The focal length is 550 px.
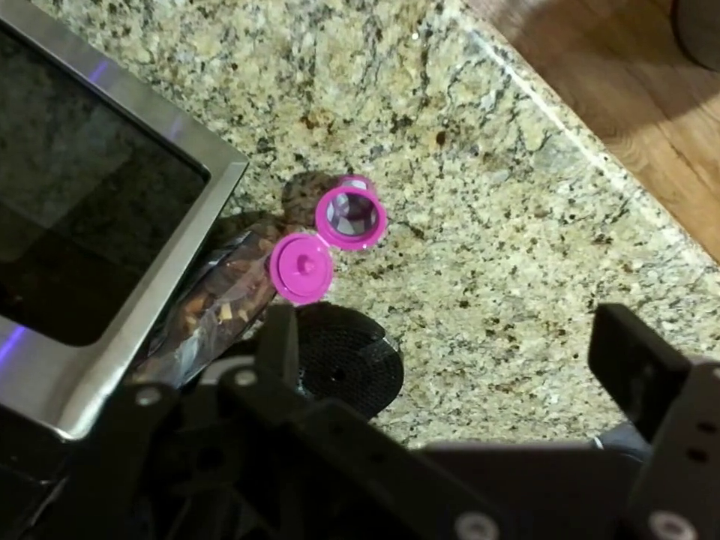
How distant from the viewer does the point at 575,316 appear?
0.516 meters

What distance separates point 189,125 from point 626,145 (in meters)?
1.229

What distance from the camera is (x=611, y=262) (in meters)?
0.481

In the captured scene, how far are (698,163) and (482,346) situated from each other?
44.09 inches

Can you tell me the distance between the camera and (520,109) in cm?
41.2

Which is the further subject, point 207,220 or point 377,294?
point 377,294

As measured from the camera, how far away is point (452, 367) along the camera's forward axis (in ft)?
1.832

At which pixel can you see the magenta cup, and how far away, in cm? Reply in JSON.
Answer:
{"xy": [352, 214], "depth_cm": 45.4}

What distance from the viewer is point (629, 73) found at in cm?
124.2

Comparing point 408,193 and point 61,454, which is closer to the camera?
point 61,454

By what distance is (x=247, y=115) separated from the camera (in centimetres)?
42.2

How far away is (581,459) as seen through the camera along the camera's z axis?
0.313ft

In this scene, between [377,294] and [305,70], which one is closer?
[305,70]

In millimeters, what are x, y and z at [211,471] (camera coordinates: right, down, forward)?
(-31, 42, 114)

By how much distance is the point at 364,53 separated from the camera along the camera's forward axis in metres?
0.395

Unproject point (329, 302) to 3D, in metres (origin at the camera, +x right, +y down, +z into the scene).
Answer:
(-0.029, 0.031, 0.518)

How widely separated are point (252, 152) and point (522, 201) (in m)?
0.223

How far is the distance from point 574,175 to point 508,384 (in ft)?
0.761
